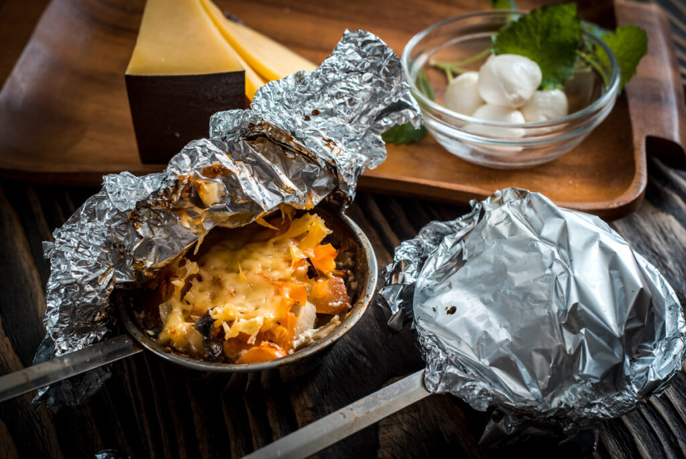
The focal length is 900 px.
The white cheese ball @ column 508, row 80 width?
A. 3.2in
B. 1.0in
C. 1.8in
B.
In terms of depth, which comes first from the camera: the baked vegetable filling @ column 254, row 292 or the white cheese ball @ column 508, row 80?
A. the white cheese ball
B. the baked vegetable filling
B.
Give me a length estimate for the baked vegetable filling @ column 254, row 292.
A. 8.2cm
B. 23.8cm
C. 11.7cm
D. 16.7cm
A.
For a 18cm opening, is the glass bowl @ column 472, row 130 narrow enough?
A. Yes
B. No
A.
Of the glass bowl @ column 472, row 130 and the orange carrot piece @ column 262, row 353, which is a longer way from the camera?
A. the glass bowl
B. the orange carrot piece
A.
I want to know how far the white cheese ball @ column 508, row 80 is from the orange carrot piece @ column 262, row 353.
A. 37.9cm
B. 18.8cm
B.
